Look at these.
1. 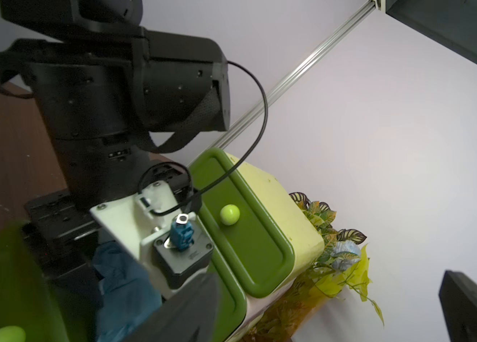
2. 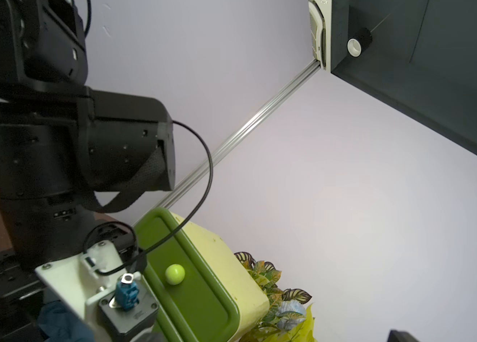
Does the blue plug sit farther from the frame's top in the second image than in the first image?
Yes
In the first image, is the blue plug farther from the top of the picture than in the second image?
No
